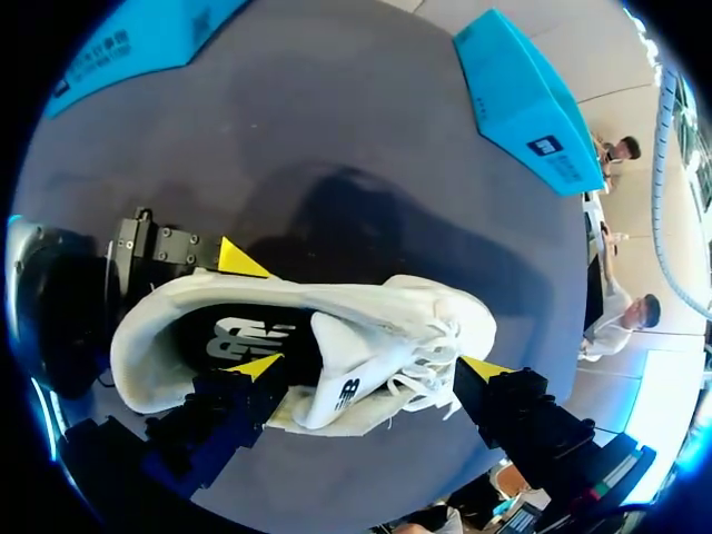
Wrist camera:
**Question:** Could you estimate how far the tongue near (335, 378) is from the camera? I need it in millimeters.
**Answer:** 79 millimeters

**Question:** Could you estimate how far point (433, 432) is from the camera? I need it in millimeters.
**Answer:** 248 millimeters

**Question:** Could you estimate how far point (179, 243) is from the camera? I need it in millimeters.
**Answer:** 104 millimeters

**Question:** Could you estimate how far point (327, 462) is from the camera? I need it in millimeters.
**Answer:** 189 millimeters

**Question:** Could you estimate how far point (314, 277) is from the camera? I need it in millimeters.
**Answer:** 189 millimeters

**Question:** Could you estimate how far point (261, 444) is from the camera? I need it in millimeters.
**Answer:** 162 millimeters

